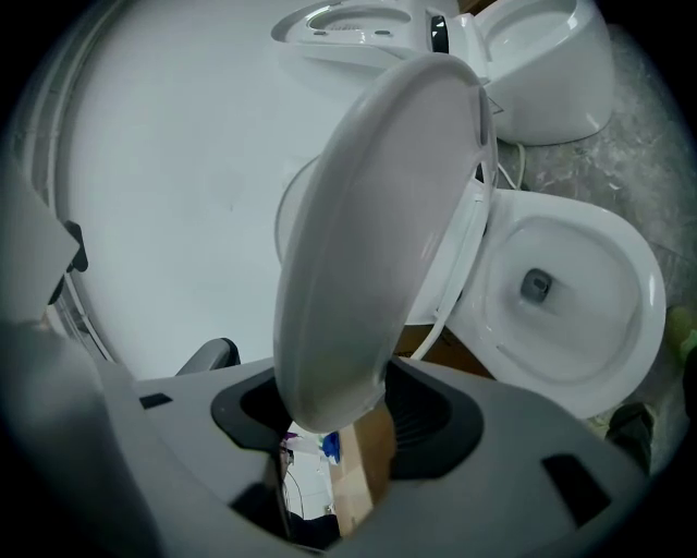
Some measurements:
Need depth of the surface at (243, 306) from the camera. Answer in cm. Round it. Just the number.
62

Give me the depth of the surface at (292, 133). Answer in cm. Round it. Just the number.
42

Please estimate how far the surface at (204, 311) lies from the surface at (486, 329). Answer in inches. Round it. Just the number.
39

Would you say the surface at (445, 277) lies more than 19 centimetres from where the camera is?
yes

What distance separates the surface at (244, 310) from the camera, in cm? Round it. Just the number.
63

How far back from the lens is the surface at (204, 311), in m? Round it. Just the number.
0.59

